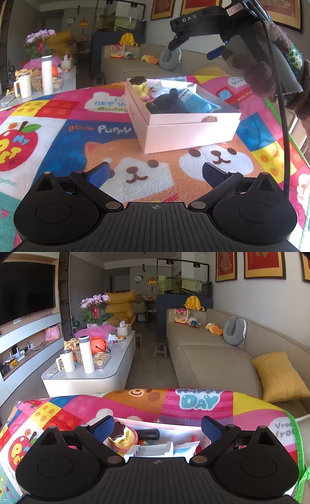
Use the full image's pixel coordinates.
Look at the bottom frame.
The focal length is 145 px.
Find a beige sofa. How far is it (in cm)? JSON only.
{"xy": [213, 360], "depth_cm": 89.5}
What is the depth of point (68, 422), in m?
0.332
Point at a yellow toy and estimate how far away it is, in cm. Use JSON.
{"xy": [123, 437], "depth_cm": 23.5}
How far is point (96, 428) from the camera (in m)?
0.097
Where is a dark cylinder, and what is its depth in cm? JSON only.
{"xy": [149, 434], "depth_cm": 26.3}
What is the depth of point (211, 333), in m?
1.481
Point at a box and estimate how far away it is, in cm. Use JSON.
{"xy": [174, 427], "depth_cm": 26.1}
